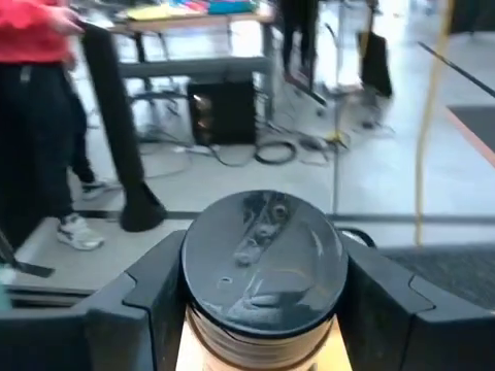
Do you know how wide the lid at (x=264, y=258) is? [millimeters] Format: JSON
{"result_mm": 41}

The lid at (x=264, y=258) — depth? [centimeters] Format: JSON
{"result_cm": 8.5}

